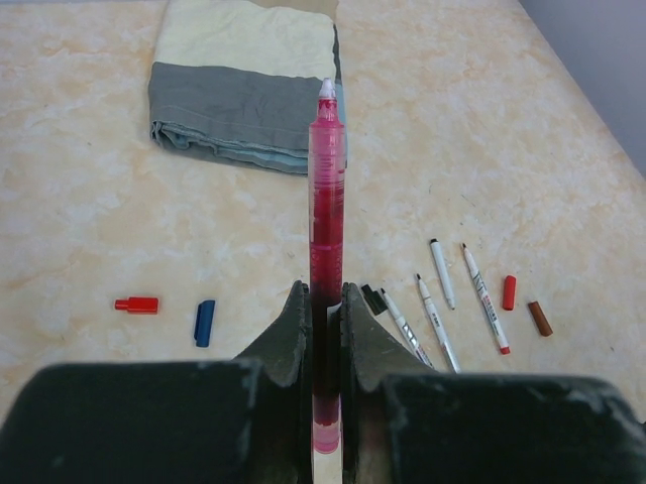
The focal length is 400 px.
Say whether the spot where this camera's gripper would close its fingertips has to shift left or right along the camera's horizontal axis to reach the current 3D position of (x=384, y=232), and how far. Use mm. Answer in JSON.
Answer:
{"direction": "right", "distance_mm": 63}

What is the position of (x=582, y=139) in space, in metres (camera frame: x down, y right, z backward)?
(-0.170, 0.419, -0.642)

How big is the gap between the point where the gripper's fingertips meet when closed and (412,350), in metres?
0.285

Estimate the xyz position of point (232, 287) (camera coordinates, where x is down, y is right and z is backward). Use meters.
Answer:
(0.043, -0.092, -0.379)

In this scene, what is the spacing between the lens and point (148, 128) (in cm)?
41.4

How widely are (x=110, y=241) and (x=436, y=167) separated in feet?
1.277

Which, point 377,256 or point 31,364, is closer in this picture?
point 31,364

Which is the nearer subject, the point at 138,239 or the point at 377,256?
the point at 138,239

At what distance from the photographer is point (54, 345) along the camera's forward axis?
0.317 m

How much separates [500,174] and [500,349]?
0.246 metres

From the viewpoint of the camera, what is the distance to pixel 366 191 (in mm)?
469

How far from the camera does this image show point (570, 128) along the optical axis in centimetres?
64.3

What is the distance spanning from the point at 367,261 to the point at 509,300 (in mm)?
180

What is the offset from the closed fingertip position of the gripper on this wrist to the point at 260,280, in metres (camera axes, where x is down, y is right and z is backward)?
(0.019, -0.067, -0.240)

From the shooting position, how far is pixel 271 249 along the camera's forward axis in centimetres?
40.5

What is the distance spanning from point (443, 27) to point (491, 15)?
0.130m

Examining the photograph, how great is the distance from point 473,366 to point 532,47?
593mm

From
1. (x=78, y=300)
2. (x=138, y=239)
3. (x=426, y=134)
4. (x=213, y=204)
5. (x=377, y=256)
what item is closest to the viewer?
(x=78, y=300)

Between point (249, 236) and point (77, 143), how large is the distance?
0.191 m

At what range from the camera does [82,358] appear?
320mm

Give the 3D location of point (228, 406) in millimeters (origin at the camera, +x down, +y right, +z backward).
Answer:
(14, -8, -32)

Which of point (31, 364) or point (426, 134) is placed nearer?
point (31, 364)

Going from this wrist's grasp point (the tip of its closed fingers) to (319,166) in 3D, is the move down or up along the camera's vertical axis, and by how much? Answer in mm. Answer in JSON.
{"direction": "up", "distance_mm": 38}

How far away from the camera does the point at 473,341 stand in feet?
1.437

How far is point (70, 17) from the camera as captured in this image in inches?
17.10

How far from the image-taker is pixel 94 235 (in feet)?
1.173

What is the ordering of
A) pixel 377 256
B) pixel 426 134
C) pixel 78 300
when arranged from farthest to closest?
pixel 426 134 → pixel 377 256 → pixel 78 300
